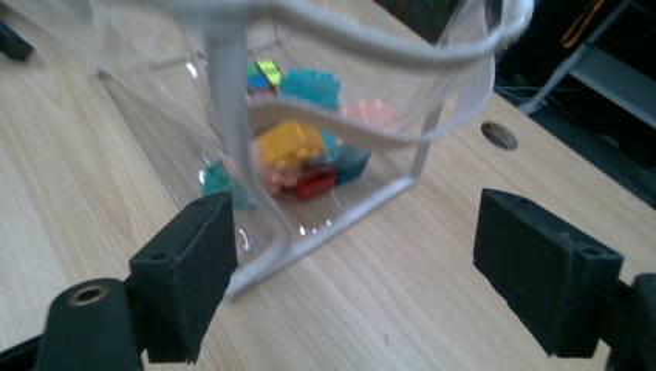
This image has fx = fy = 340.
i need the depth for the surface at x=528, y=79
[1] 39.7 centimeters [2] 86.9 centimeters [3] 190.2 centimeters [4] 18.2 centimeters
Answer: [3] 190.2 centimeters
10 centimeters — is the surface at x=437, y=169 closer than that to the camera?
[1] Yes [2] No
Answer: [2] No
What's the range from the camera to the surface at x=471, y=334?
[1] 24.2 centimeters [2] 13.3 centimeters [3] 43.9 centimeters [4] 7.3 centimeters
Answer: [1] 24.2 centimeters
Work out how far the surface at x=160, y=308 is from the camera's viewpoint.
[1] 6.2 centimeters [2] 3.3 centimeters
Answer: [1] 6.2 centimeters
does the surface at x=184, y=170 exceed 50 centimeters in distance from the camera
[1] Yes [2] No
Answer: [2] No
